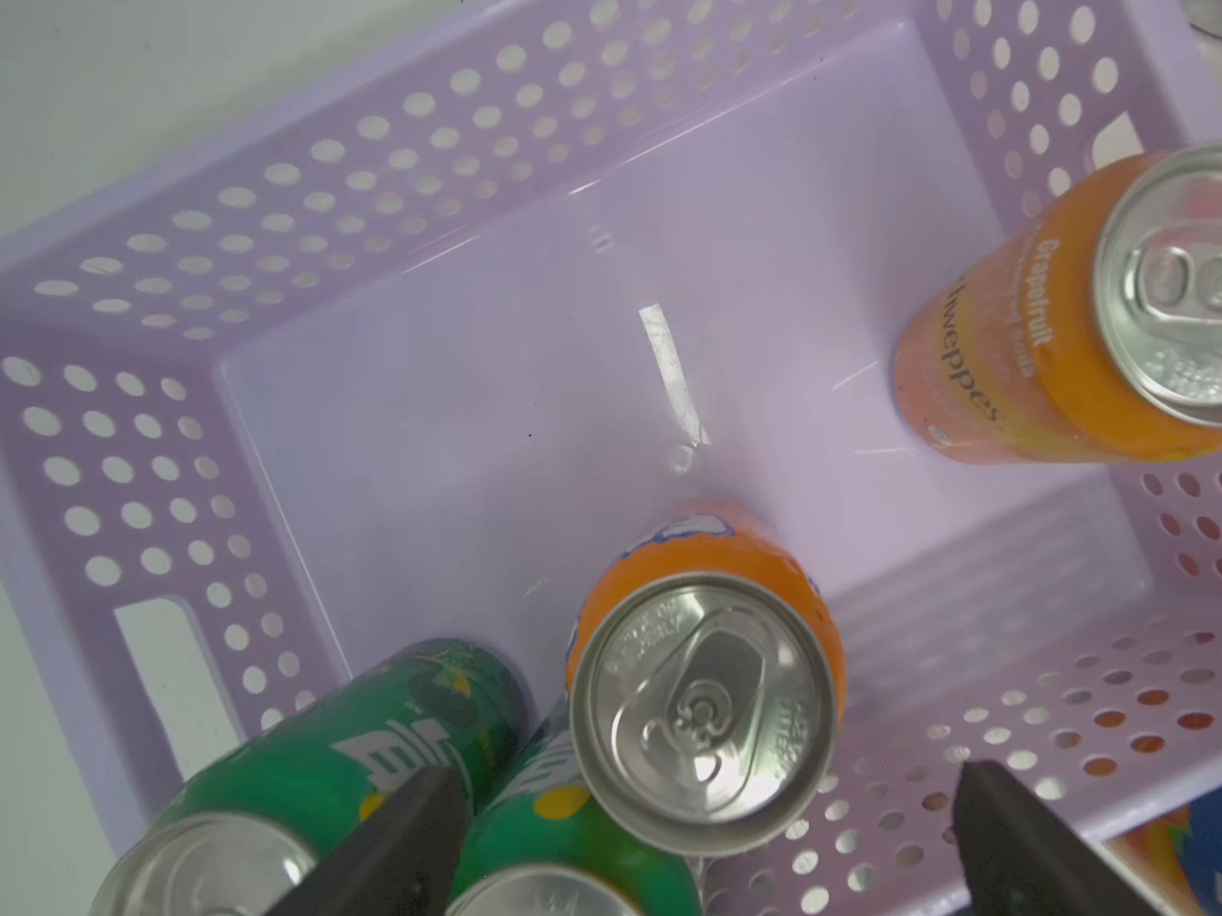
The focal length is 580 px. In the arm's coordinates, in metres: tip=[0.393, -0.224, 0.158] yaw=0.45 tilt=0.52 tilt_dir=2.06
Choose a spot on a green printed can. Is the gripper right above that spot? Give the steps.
Green printed can: pixel (553, 868)
Where the gripper would land: (677, 719)
Offset right in the picture ≈ -0.026 m
Offset up in the picture ≈ -0.030 m
Picture right, in the arm's axes = (cos(yaw), sin(yaw)) = (cos(0.45), sin(0.45)) = (0.900, 0.435)
Picture up, in the arm's axes = (-sin(yaw), cos(yaw)) = (-0.435, 0.900)
Move = offset right · picture right + offset up · picture up = -0.026 · (0.900, 0.435) + (-0.030) · (-0.435, 0.900) = (-0.010, -0.038) m
Goal = tip + move = (0.393, -0.224) + (-0.010, -0.038) = (0.383, -0.262) m
Length of the move = √((-0.010)² + (-0.038)²) = 0.039 m
Lined up (within 0.02 m)? 0.039 ≥ 0.02, so no
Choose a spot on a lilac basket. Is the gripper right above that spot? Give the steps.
Lilac basket: pixel (529, 292)
Where the gripper would land: (677, 719)
Offset right in the picture ≈ -0.061 m
Offset up in the picture ≈ 0.116 m
Picture right, in the arm's axes = (cos(yaw), sin(yaw)) = (cos(0.45), sin(0.45)) = (0.900, 0.435)
Picture up, in the arm's axes = (-sin(yaw), cos(yaw)) = (-0.435, 0.900)
Move = offset right · picture right + offset up · picture up = -0.061 · (0.900, 0.435) + 0.116 · (-0.435, 0.900) = (-0.105, 0.078) m
Goal = tip + move = (0.393, -0.224) + (-0.105, 0.078) = (0.288, -0.146) m
Length of the move = √((-0.105)² + 0.078²) = 0.131 m
Lined up (within 0.02 m)? 0.131 ≥ 0.02, so no
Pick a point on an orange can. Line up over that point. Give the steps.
Orange can: pixel (1162, 317)
Where the gripper would land: (677, 719)
Offset right in the picture ≈ 0.099 m
Offset up in the picture ≈ 0.076 m
Picture right, in the arm's axes = (cos(yaw), sin(yaw)) = (cos(0.45), sin(0.45)) = (0.900, 0.435)
Picture up, in the arm's axes = (-sin(yaw), cos(yaw)) = (-0.435, 0.900)
Move = offset right · picture right + offset up · picture up = 0.099 · (0.900, 0.435) + 0.076 · (-0.435, 0.900) = (0.056, 0.111) m
Goal = tip + move = (0.393, -0.224) + (0.056, 0.111) = (0.449, -0.113) m
Length of the move = √(0.056² + 0.111²) = 0.124 m
Lined up before the move (within 0.02 m)? 0.124 ≥ 0.02, so no
